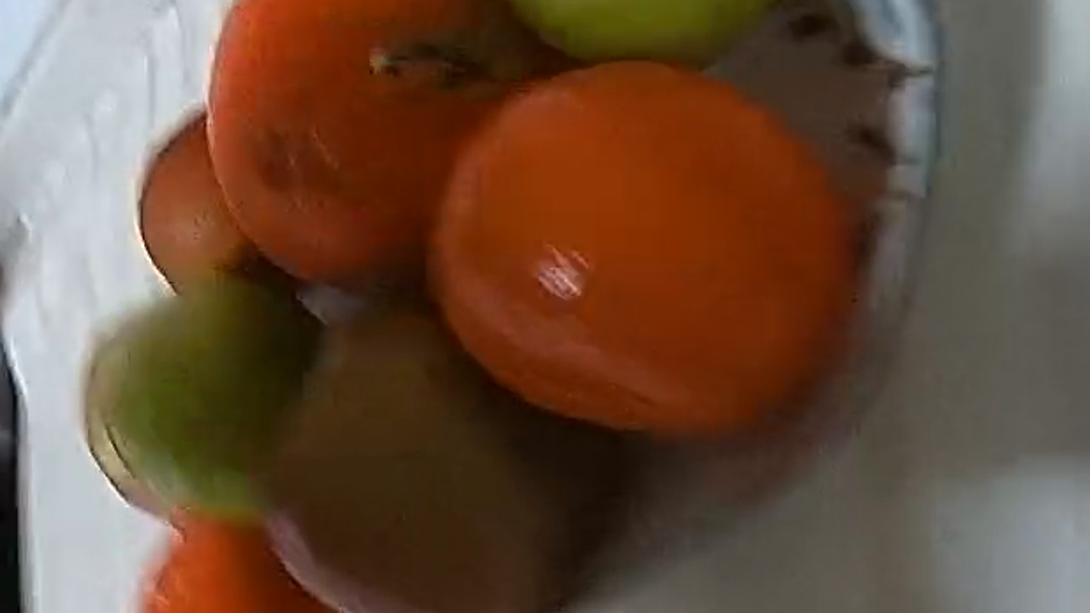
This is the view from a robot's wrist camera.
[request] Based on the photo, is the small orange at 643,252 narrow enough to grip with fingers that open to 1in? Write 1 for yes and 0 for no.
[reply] 0
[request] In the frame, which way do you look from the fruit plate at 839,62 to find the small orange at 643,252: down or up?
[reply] Down
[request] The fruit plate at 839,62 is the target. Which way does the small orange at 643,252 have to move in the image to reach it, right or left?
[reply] Right
